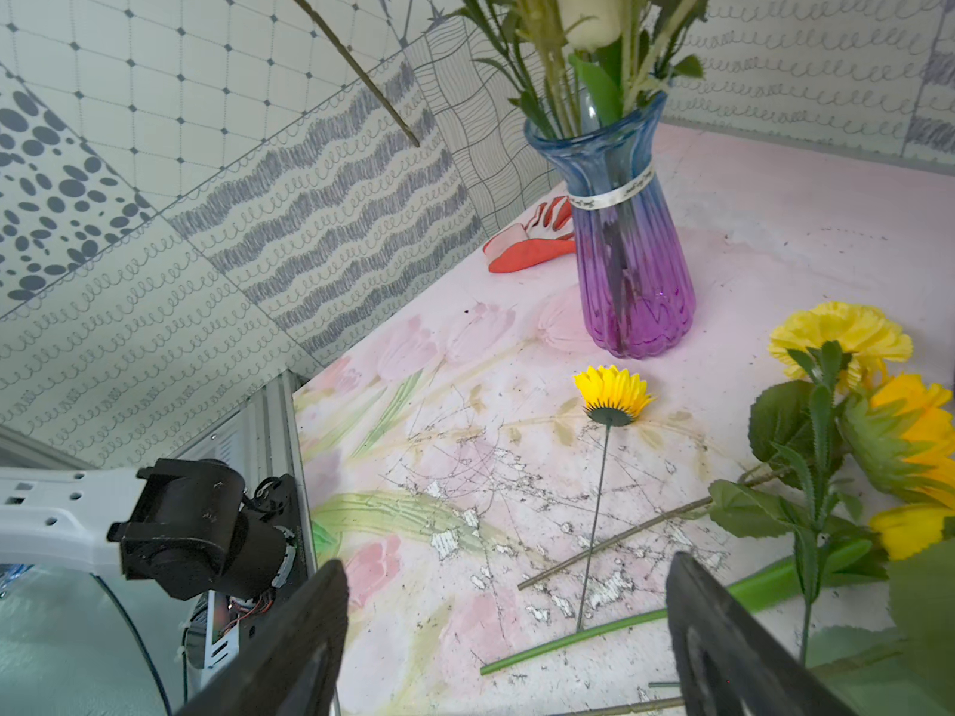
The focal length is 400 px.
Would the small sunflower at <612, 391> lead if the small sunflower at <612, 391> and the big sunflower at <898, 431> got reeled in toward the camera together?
no
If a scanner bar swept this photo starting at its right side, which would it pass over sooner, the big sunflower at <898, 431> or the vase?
the big sunflower
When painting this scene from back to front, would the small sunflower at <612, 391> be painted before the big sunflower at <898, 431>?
yes
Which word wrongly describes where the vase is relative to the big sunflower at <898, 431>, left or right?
right
